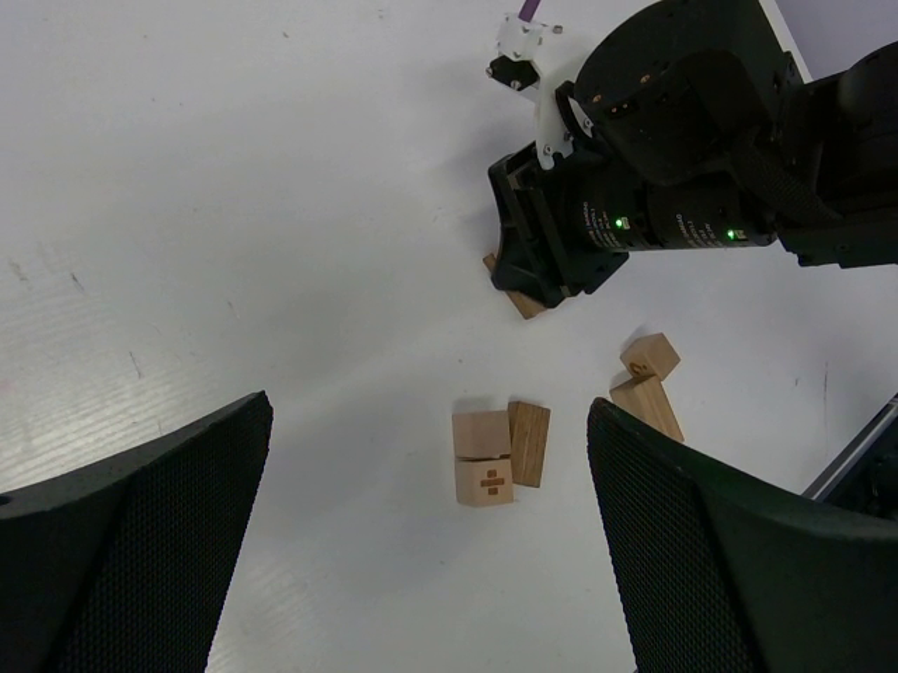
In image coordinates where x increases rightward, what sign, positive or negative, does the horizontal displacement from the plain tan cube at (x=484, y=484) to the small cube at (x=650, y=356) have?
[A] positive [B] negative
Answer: [A]
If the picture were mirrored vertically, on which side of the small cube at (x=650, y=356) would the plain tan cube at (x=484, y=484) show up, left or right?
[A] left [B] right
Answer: [A]
